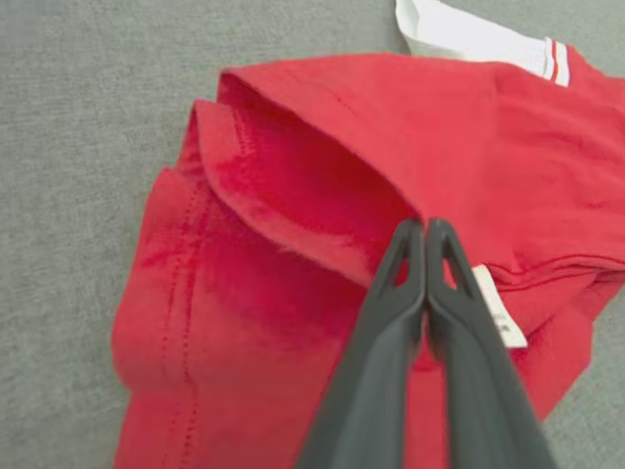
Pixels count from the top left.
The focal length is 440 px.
From this vantage point, how far off is the spot at 40,410?
13.9 cm

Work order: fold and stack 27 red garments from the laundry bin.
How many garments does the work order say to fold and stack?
27 garments

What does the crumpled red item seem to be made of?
Soft woven or knit fabric

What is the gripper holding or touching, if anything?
The gripper's tips are pinching or touching an edge of the red fabric.

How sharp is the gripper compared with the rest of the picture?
The gripper looks blurry, while the fabric around it is in clearer focus.

what is distance between the spot at 307,217 and the garment @ 555,162
12.7 cm

Give me the depth of the garment @ 555,162.
19.2 cm

